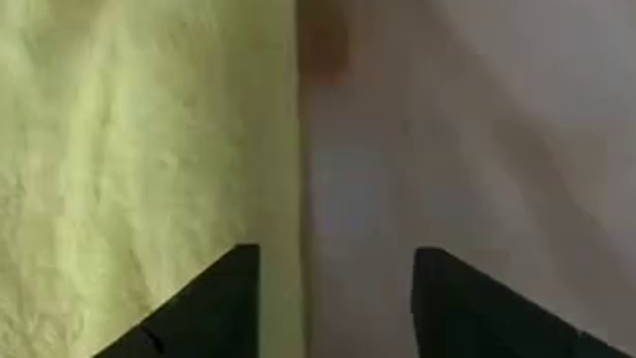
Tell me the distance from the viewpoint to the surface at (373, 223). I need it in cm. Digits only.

14.2

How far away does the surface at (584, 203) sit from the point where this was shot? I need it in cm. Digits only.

14.0

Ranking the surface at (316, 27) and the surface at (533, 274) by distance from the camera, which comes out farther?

surface at (316, 27)

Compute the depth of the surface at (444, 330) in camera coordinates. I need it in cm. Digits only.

9.1

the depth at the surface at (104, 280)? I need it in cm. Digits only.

13.3

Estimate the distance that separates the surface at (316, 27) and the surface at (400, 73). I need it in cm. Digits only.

2.4

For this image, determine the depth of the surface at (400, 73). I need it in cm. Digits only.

15.3

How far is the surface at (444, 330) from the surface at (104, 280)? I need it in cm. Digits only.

7.4

